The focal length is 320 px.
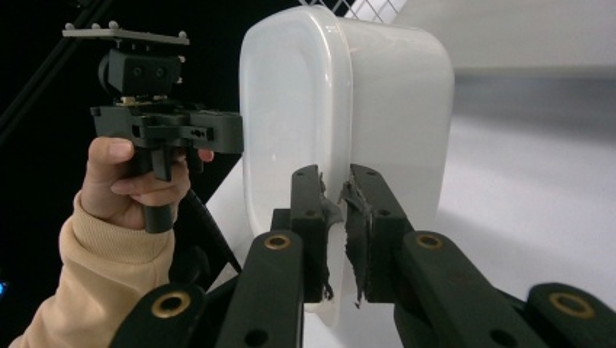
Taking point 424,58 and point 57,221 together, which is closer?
point 424,58

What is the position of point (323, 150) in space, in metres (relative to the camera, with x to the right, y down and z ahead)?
(0.006, -0.008, 0.111)

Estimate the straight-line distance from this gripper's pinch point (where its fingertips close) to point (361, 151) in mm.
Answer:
22

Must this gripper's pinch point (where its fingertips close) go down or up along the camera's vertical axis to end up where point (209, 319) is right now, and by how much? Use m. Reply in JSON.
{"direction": "down", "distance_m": 0.020}

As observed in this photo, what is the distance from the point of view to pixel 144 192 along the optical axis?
0.839 feet

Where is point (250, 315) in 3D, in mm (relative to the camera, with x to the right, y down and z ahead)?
(-9, 22, 49)

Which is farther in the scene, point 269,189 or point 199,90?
point 199,90

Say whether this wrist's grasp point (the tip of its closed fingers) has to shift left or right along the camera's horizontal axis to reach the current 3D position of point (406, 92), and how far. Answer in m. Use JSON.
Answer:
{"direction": "right", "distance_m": 0.031}

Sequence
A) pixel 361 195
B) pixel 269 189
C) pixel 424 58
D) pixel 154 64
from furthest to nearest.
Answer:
1. pixel 154 64
2. pixel 269 189
3. pixel 424 58
4. pixel 361 195

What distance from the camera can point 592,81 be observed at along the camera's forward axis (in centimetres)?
21.2

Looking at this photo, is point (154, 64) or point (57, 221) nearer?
point (154, 64)

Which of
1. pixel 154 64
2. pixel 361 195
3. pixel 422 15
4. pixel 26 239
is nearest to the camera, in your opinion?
pixel 361 195

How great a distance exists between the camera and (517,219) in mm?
200

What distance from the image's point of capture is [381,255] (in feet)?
0.253

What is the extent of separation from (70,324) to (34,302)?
1035 millimetres

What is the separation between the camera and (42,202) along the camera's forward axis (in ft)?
3.098

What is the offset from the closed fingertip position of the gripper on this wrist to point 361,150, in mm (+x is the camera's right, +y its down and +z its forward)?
(12, -16, 10)

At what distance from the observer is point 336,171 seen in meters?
0.110

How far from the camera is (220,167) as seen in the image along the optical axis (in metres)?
1.232

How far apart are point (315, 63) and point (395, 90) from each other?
0.034 metres

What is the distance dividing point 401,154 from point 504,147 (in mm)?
139

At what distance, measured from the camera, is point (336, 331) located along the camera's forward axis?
248 mm

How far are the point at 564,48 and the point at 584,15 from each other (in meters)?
0.029

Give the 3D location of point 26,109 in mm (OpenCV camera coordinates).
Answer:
(-770, -177, 861)

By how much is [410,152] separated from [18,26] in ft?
3.625

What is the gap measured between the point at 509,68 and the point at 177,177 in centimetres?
28.1

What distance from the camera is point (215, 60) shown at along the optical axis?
1096mm
